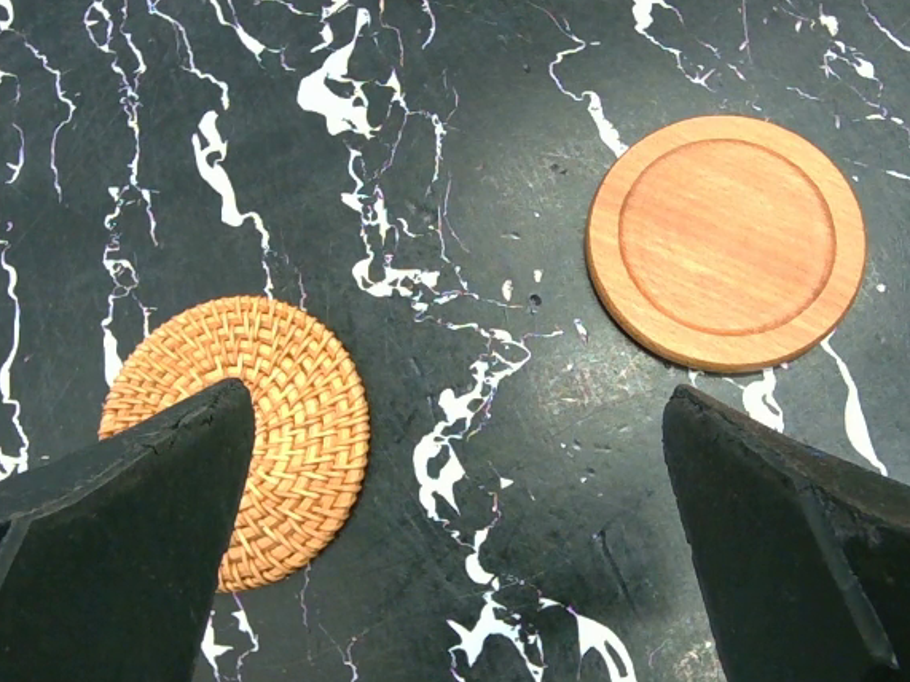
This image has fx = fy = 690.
To line up with the gripper, the ringed coaster at (725,222) should be shifted sideways, as seen in the image, to the left.
In this photo, the way the wicker coaster at (247,340) must go, left or right, to reach the ringed coaster at (725,222) is right.
The vertical direction in the picture that takes the ringed coaster at (725,222) to the wicker coaster at (247,340) is down.
